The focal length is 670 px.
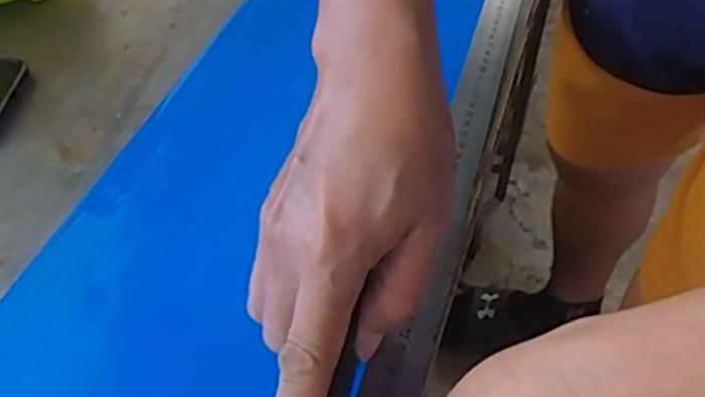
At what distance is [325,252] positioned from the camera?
0.857 feet

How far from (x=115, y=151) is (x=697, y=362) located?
1.159 ft

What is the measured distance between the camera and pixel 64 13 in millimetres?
539

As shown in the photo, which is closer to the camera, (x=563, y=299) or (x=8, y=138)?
(x=8, y=138)

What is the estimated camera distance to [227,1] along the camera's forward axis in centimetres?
54.4

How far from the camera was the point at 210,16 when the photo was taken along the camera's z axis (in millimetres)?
530

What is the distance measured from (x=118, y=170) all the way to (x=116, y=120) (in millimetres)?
43

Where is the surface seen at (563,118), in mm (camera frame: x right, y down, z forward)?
(203, -80, 659)

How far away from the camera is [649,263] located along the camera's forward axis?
0.568m

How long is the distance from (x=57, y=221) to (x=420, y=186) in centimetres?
23.5

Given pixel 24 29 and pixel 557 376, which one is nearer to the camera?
pixel 557 376

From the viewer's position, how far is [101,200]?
42.3cm

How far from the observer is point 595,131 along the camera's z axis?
64.9cm

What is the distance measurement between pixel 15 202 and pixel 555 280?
836 millimetres

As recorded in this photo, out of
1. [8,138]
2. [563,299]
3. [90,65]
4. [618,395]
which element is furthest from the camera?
[563,299]

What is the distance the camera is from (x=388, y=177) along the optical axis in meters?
0.268

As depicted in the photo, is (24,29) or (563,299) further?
(563,299)

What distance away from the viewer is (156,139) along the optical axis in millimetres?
466

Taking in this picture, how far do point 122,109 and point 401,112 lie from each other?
261 mm

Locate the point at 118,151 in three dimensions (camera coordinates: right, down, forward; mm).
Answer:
(-152, -32, 430)

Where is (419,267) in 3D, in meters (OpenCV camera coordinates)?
(0.027, 0.027, 0.287)

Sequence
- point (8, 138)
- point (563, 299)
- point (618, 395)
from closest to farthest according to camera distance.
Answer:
point (618, 395), point (8, 138), point (563, 299)

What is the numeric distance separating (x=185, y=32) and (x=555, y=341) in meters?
0.397
